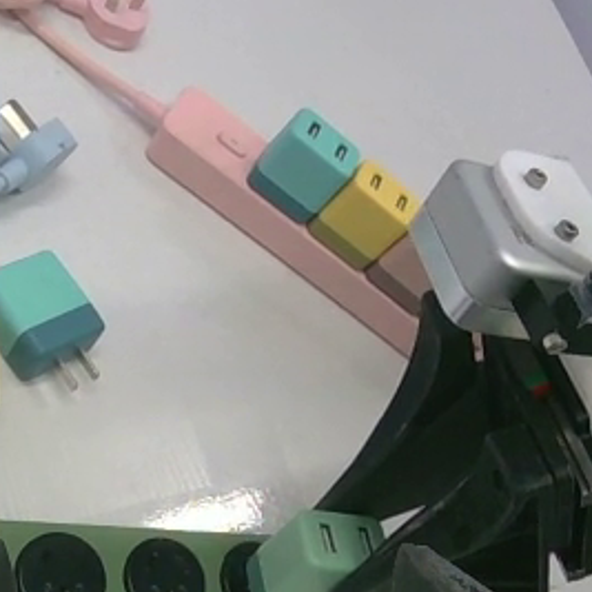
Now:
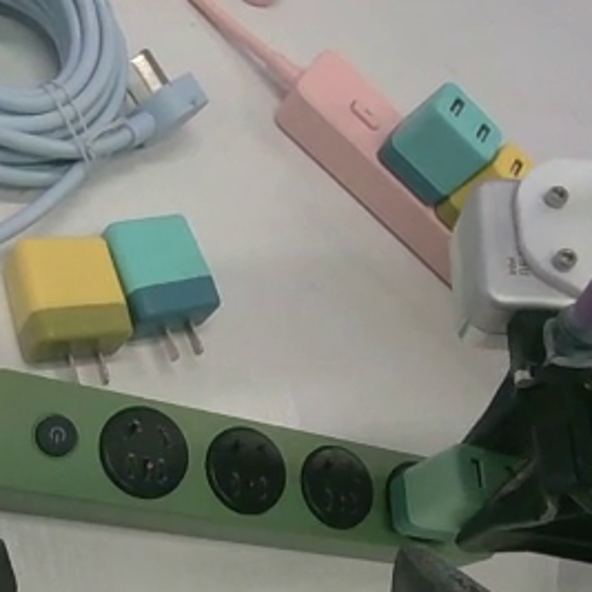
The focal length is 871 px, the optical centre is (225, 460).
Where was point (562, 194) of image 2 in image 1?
moved
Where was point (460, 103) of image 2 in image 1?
[316, 126]
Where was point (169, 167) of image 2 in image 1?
[47, 208]
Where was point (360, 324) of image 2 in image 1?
[247, 342]
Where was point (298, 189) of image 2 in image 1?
[175, 219]
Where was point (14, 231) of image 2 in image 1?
out of view
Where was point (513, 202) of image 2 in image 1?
moved
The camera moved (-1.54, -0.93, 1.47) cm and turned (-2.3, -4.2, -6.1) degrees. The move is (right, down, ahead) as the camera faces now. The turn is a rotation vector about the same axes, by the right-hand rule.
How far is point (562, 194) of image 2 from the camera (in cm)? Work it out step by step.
In image 1: it moved, so can't triangulate
Depth by eye ≈ 23.1 cm
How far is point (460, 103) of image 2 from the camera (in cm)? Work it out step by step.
In image 1: (316, 126)
Lens distortion: small
Corrected for the turn = (316, 126) rotated by (2.3, 4.2, 6.1) degrees = (421, 96)
Parallax in x = 421 - 460 = -39 px
Pixels from centre = 421 - 225 = 196 px
Depth = (focal length * move right - pixels from centre * move ahead) / parallax = (871 * (-1.54) - 196 * 1.47) / (-39) = (-1341.34 - 288.12) / (-39) = -1629.46 / (-39) = 41.8 cm
